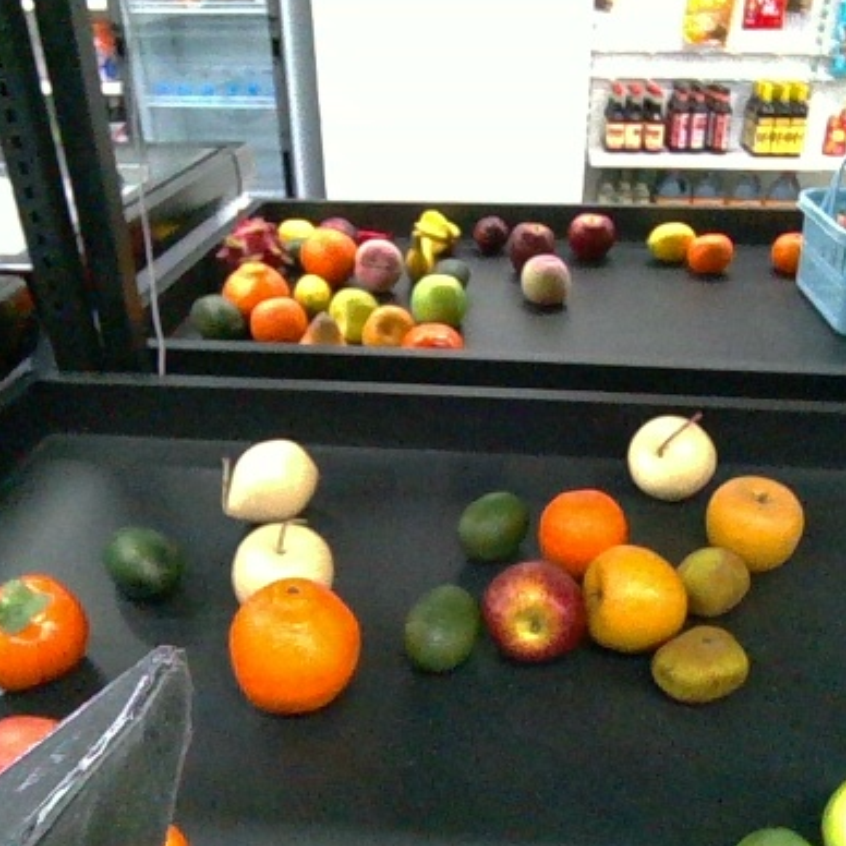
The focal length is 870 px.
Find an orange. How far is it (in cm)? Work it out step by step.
Location: (297, 637)
Endpoints: (295, 578), (295, 711)
Apparent span = 711 - 578 = 133 px
True span ~ 9.7 cm
Depth = focal length * true span / apparent span = 870 * 9.7 / 133 = 63.5 cm
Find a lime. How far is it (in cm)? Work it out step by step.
Location: (443, 622)
Endpoints: (442, 585), (442, 670)
Apparent span = 670 - 585 = 85 px
True span ~ 7.2 cm
Depth = focal length * true span / apparent span = 870 * 7.2 / 85 = 73.7 cm
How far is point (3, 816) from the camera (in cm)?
7.2
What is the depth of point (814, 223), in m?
1.697
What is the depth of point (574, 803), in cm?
59.4
